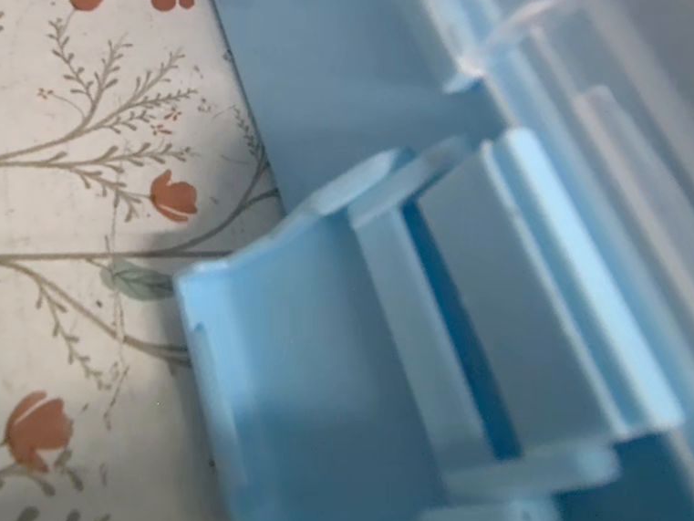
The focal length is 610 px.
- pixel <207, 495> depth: 4.6 inches
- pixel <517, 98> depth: 3.1 inches
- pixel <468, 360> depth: 3.5 inches
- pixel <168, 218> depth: 5.1 inches
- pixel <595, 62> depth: 3.0 inches
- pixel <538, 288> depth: 2.9 inches
